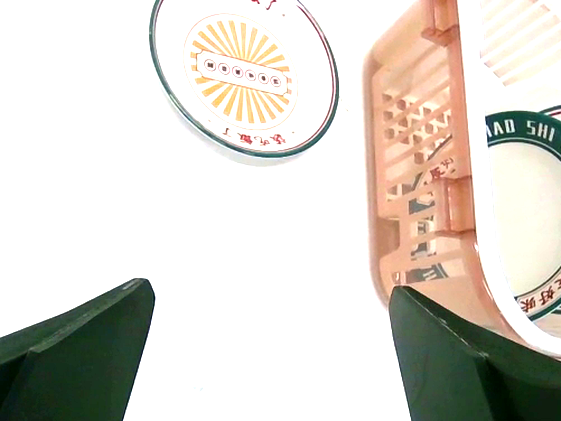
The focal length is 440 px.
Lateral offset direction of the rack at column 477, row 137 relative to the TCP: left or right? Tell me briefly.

Right, judging by the image.

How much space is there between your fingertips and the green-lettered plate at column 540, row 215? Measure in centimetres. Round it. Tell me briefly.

About 32 cm.

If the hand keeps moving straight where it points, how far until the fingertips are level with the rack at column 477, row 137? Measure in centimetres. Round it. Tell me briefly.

20 cm more.

